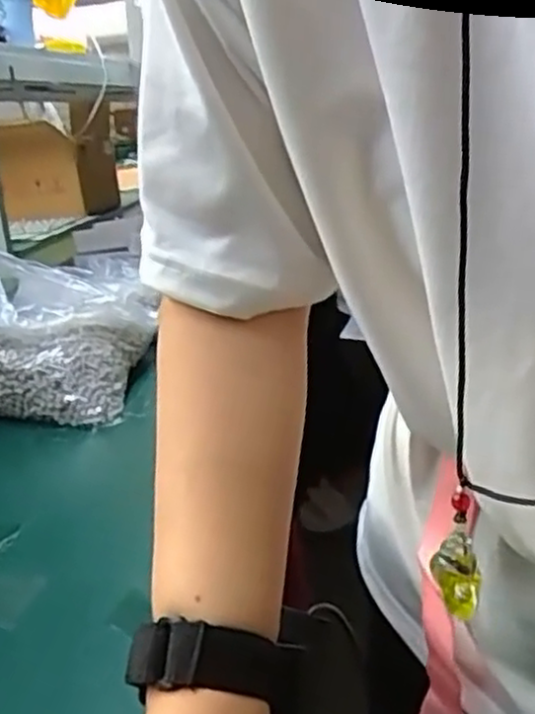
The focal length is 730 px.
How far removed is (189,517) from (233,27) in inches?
7.69

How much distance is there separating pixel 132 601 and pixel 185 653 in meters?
0.504

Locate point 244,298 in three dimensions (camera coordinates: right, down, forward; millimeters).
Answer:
(-10, -26, 323)

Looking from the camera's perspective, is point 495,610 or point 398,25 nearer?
point 398,25

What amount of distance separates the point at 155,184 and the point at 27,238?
6.170 ft

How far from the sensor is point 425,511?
42.9cm

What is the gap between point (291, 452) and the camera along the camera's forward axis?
0.334m

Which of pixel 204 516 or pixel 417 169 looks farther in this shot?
pixel 204 516

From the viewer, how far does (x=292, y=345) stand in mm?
355

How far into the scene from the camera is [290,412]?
0.340 m

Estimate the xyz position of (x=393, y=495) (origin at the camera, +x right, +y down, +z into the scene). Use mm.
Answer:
(83, 91, 490)

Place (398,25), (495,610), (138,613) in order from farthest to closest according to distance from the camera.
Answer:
1. (138,613)
2. (495,610)
3. (398,25)

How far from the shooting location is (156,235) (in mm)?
331

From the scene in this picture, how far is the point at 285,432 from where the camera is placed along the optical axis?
335 millimetres

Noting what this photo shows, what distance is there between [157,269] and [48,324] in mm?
528

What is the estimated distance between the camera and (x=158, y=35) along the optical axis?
12.19 inches

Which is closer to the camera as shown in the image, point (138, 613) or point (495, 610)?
point (495, 610)

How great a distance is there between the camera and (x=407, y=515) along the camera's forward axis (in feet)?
1.585

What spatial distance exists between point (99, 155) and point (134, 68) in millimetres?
933

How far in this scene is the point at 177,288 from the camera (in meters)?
0.330

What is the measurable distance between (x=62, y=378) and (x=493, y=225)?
66.8 centimetres

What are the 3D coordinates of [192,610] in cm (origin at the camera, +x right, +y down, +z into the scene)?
(-2.9, 9.8, 28.5)

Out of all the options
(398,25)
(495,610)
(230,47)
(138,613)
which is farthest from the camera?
(138,613)
